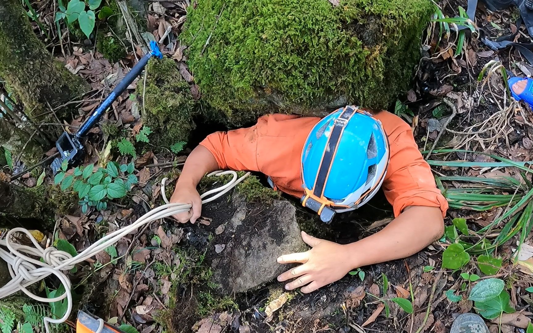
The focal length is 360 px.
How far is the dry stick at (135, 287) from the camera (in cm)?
207.8
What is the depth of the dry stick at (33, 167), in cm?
231.6
